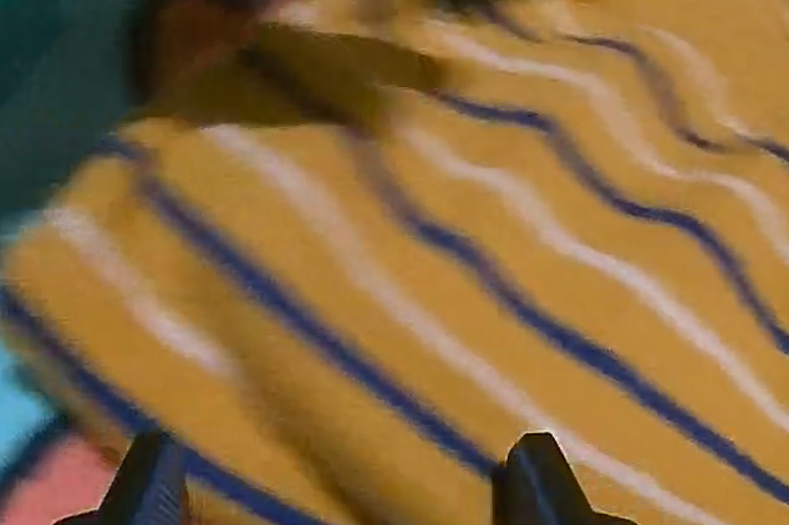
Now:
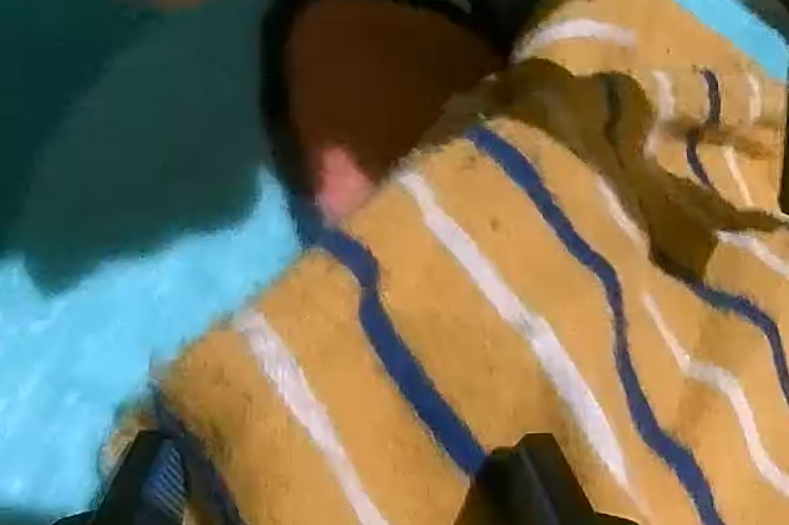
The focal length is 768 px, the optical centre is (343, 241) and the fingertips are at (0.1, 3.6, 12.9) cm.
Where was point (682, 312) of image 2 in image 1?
[452, 130]
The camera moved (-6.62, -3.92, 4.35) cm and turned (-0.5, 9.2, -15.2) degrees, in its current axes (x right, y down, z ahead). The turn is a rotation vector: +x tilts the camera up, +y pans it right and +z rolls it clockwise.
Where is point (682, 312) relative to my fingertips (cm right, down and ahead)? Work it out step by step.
Match in image 1: (452, 130)
Lens distortion: large, but it has little effect on this depth
Without the rotation = (452, 130) rotated by (0.5, -9.2, 15.2) degrees = (355, 141)
Disparity in x = 355 - 682 = -327 px
Pixels from centre = 355 - 343 = 12 px
Depth = (focal length * move right - pixels from centre * move ahead) / disparity = (768 * (-6.62) - 12 * 4.35) / (-327) = (-5084.16 - 52.2) / (-327) = -5136.36 / (-327) = 15.7 cm
Right of the camera ~ 7.5 cm
Down from the camera ~ 1.6 cm
From the fingertips = (right, down, depth) - fingertips = (7.5, 1.6, 15.7) - (0.1, 3.6, 12.9) = (7.4, -2.0, 2.8) cm
If I closed now, would that point be between the fingertips? no
